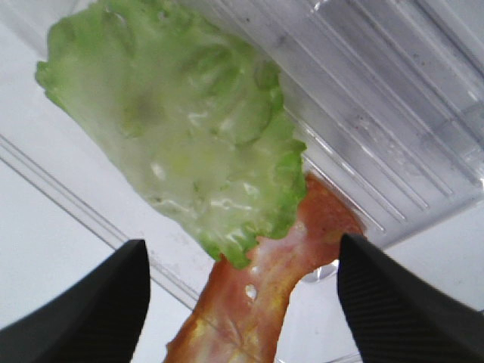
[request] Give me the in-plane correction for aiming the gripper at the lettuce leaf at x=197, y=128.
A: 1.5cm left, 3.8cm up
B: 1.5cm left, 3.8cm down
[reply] A
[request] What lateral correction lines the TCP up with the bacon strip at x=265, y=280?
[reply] 1.2cm right
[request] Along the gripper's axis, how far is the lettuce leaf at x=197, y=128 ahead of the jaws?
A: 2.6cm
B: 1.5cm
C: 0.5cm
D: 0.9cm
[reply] A
